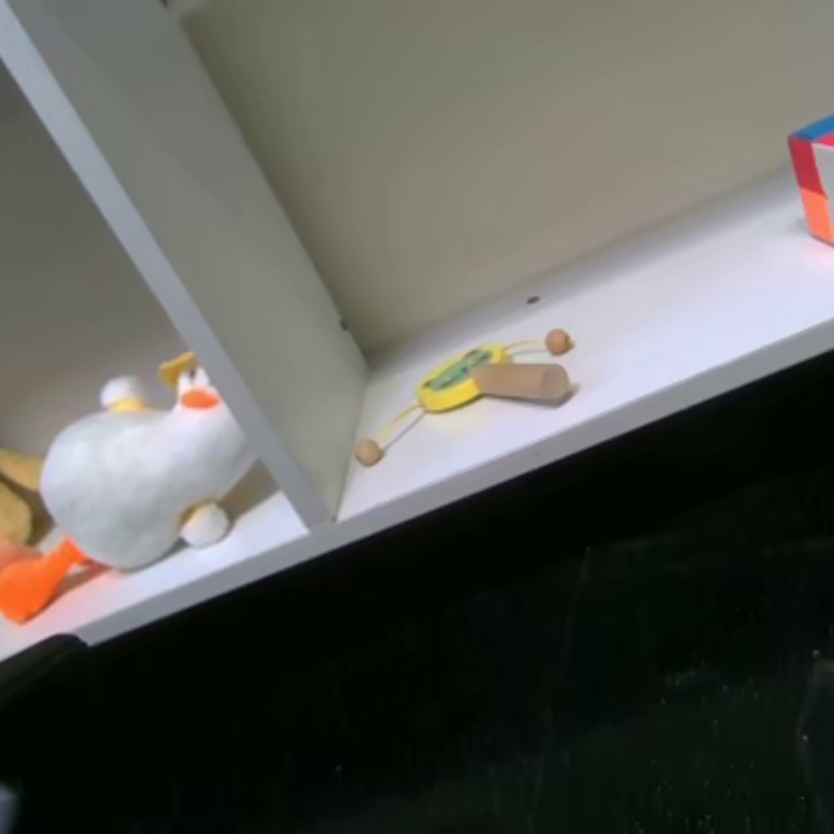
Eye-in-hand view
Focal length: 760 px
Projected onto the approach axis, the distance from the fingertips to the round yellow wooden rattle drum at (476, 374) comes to 10 in.
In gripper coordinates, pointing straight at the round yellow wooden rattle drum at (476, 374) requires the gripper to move down.
